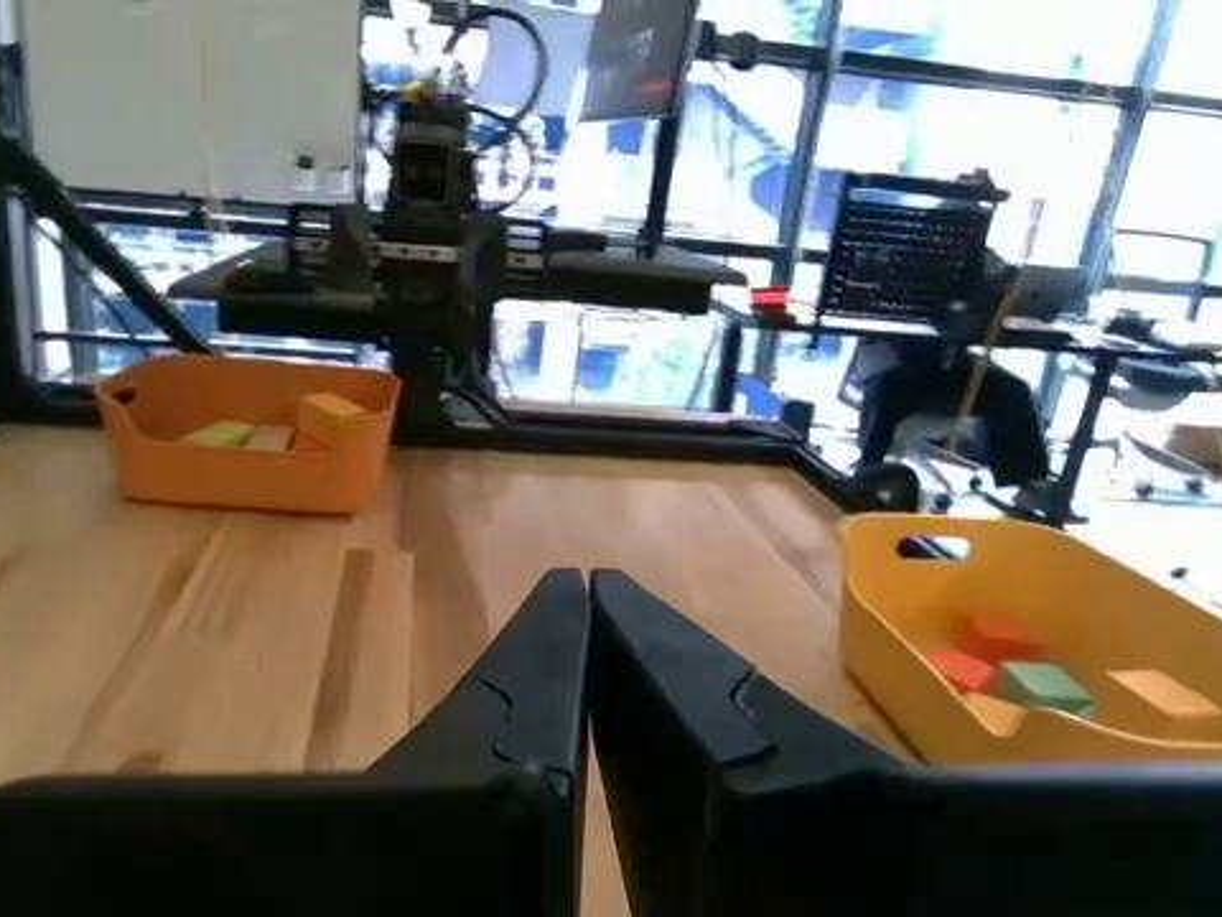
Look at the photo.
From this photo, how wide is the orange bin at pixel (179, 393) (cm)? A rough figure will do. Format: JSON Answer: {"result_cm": 19}
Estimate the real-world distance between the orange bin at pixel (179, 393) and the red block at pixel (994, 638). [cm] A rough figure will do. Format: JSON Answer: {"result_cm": 59}
